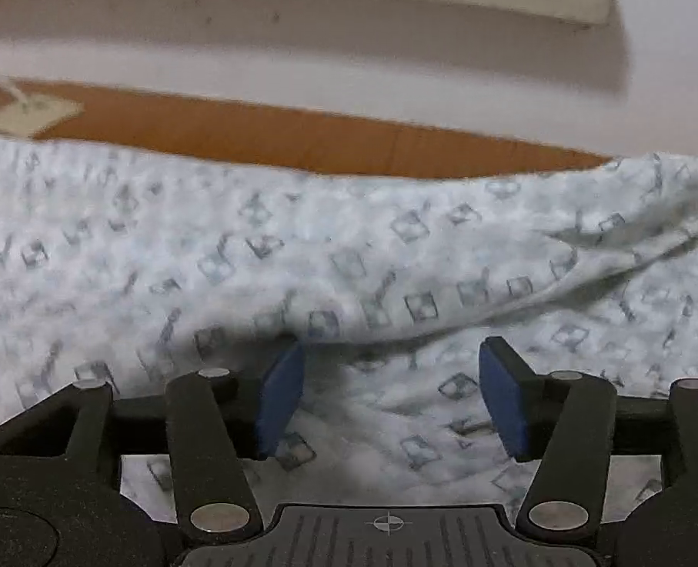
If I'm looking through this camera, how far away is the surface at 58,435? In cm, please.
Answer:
approximately 8.3 cm
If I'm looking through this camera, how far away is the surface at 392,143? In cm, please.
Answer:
approximately 32.4 cm
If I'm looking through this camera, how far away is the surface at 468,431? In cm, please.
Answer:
approximately 15.3 cm
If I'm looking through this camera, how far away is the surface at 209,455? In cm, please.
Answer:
approximately 7.5 cm
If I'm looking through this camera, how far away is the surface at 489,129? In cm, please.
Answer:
approximately 33.4 cm
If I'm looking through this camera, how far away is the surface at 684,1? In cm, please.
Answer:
approximately 25.2 cm
